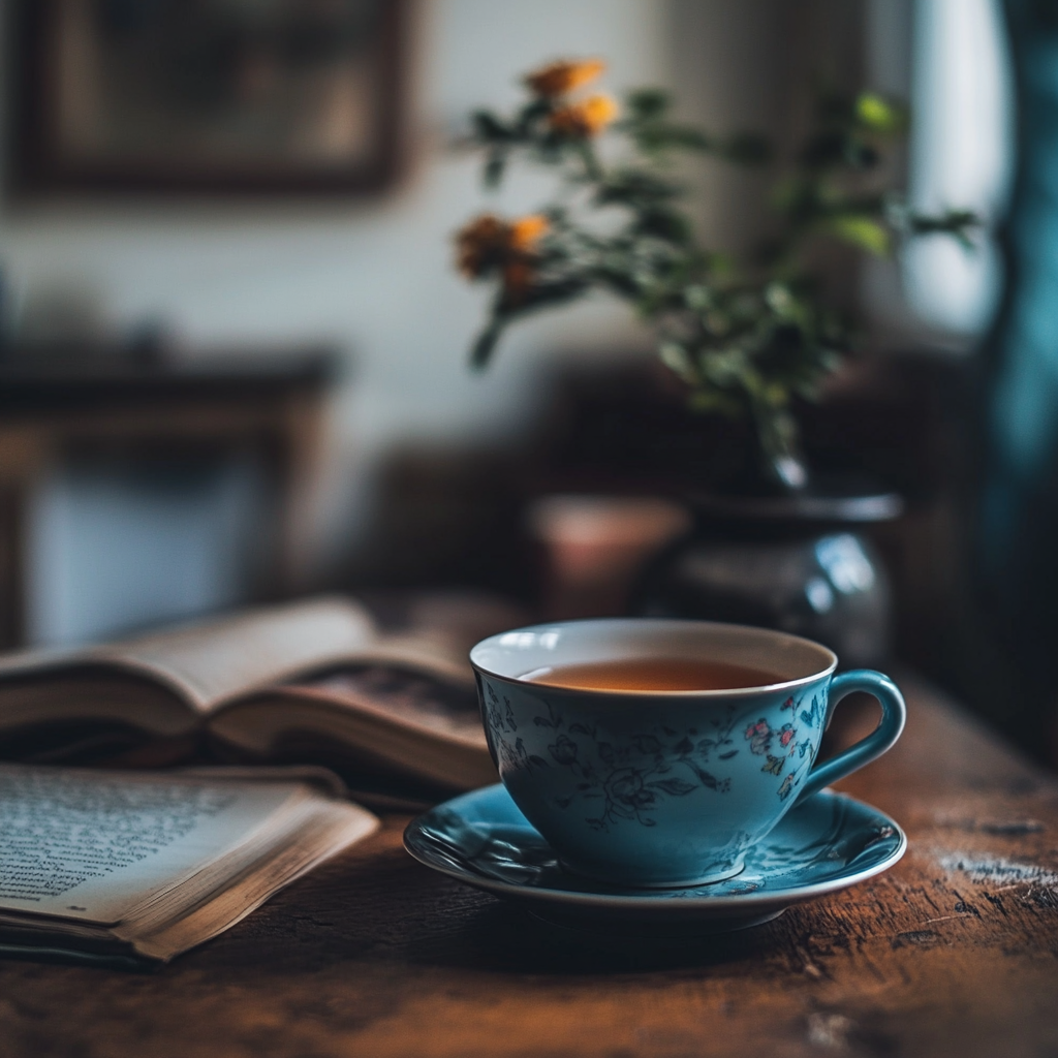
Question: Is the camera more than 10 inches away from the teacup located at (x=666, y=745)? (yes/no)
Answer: Yes

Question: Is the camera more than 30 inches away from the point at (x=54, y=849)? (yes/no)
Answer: No

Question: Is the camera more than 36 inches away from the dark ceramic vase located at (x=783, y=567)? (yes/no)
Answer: No

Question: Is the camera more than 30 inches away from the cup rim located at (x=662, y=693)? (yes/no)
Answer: No

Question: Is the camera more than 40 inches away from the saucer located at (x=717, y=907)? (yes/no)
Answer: No

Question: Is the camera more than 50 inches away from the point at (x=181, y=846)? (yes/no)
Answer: No

